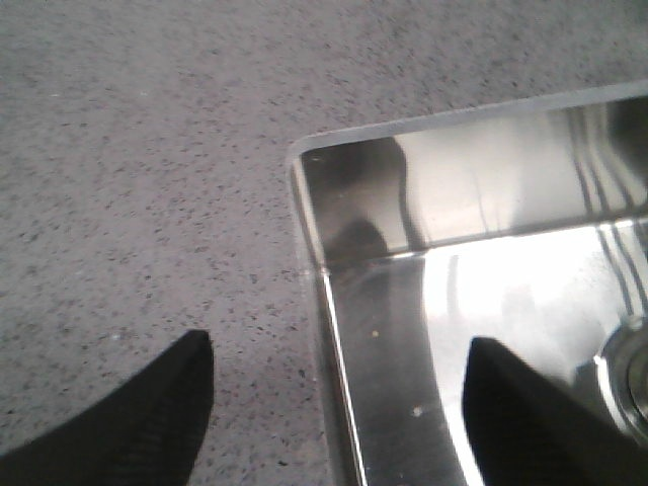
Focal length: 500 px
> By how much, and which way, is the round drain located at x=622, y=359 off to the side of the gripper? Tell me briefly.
Roughly 27.8 centimeters right.
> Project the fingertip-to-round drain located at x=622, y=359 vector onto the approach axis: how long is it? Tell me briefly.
About 25.9 centimeters along the axis.
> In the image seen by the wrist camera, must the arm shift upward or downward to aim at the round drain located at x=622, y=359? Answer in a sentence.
Shift down.
